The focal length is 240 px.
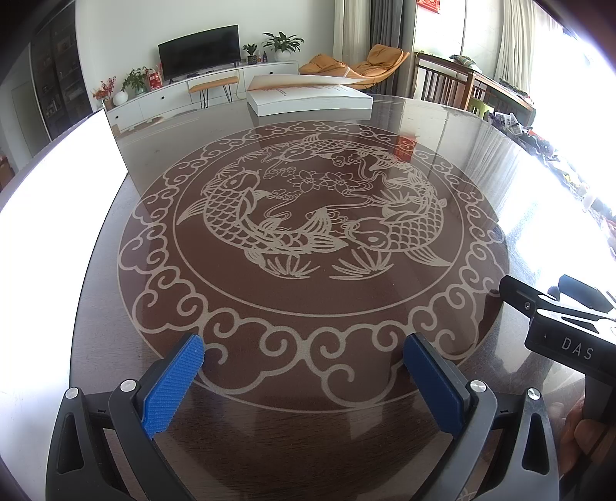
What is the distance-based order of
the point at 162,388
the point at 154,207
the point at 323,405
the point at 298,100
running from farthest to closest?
the point at 298,100
the point at 154,207
the point at 323,405
the point at 162,388

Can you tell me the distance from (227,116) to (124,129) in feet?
8.844

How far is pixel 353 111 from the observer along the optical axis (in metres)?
0.320

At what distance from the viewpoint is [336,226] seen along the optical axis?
15.9 cm

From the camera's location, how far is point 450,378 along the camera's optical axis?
0.220ft

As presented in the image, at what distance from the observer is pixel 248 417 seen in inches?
3.57

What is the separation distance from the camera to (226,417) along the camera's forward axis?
9.0 cm

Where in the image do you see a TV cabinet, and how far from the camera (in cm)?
(175, 97), 174.9 cm

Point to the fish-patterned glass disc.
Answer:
(308, 239)

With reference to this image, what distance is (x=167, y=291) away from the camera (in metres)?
0.129

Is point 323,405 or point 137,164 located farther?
point 137,164

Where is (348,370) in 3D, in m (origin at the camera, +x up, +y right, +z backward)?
(-0.049, 0.022, -0.104)

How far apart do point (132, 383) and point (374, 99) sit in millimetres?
546

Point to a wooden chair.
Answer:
(443,81)

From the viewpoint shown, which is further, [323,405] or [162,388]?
[323,405]

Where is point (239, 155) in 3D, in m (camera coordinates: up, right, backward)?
(0.117, -0.065, -0.223)

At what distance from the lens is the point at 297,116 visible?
29.9 centimetres

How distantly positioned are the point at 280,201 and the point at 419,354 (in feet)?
0.459

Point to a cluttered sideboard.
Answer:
(544, 149)

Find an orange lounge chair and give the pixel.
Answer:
[358, 66]

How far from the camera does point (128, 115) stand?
5.460 ft

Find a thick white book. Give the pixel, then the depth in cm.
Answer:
[308,98], 30.1 cm

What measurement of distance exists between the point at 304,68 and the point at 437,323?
2179 millimetres
